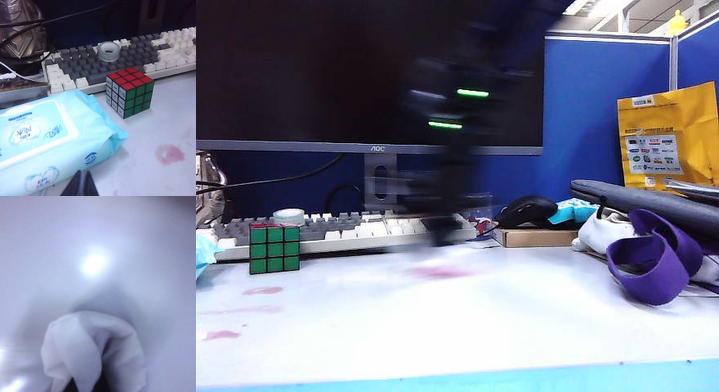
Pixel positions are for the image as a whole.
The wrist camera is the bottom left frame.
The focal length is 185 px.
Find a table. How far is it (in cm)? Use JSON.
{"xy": [171, 277], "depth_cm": 10.8}
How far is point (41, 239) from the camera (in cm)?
11.0
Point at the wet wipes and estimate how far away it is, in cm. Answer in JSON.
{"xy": [93, 349], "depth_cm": 10.3}
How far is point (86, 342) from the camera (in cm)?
10.4
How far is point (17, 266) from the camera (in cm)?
11.0
